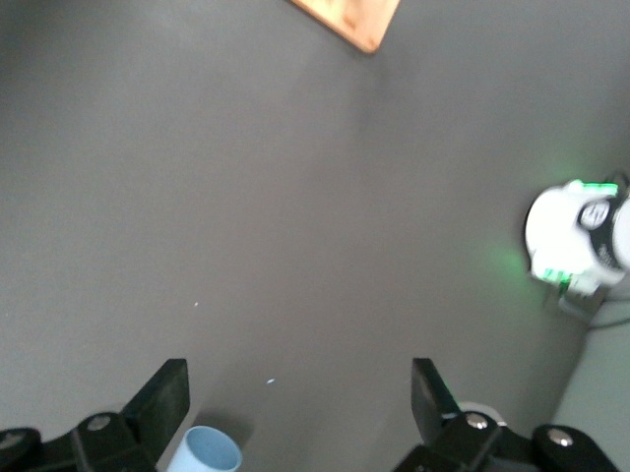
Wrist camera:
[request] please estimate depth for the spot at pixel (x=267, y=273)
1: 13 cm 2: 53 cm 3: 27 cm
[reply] 2: 53 cm
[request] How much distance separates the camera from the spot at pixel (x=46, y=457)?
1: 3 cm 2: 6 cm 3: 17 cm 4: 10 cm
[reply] 4: 10 cm
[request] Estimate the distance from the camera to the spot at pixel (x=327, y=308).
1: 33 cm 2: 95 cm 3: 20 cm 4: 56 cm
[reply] 4: 56 cm
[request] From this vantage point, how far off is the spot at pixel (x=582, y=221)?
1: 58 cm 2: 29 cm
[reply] 1: 58 cm
